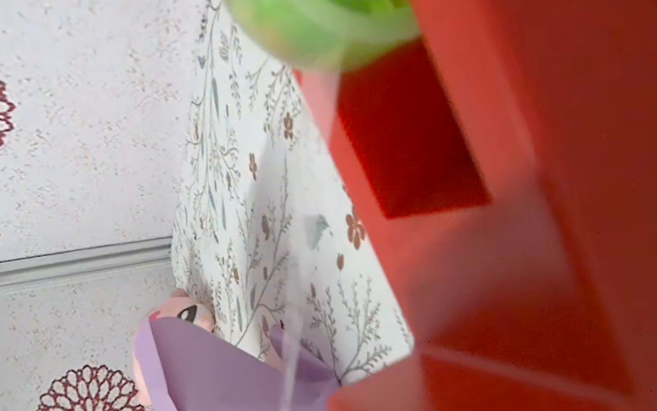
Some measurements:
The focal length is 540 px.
What is the depth value of pixel (570, 264)?
[1] 4.9 centimetres [2] 10.4 centimetres [3] 7.1 centimetres

[3]

Depth to pixel (147, 94), please.
[1] 56.6 centimetres [2] 39.0 centimetres [3] 26.9 centimetres [4] 82.0 centimetres

[1]

Tell me which of pixel (72, 345) and pixel (133, 101) sits nearer to the lens.
[1] pixel (133, 101) [2] pixel (72, 345)

[1]

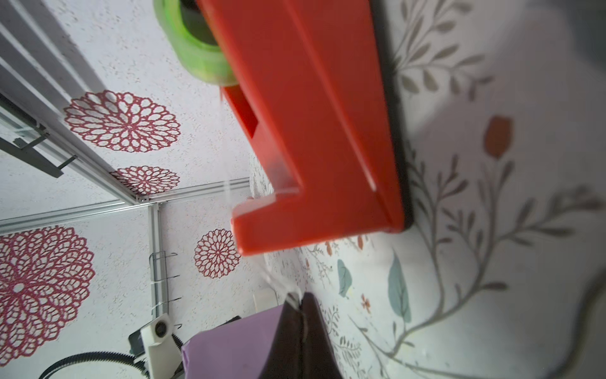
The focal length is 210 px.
What is the depth value of pixel (406, 163)?
[1] 2.0 centimetres [2] 8.2 centimetres [3] 16.7 centimetres [4] 4.1 centimetres

[2]

Depth to pixel (259, 212), please.
[1] 33.4 centimetres [2] 3.1 centimetres [3] 6.9 centimetres [4] 15.2 centimetres

[3]

Tell me which of pixel (417, 327) and pixel (161, 277) sits nearer to the lens.
[1] pixel (417, 327) [2] pixel (161, 277)

[1]

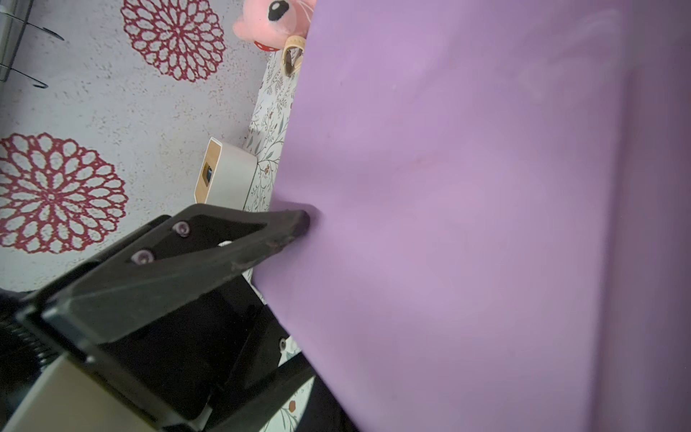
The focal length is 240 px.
What is the depth value of pixel (512, 44)?
[1] 4.4 centimetres [2] 2.1 centimetres

[1]

Depth to pixel (473, 222), please.
[1] 2.5 centimetres [2] 4.3 centimetres [3] 1.4 centimetres

[2]

Tell me which of pixel (164, 304) and pixel (249, 324) sits nearer to the lens.
[1] pixel (164, 304) [2] pixel (249, 324)

[1]

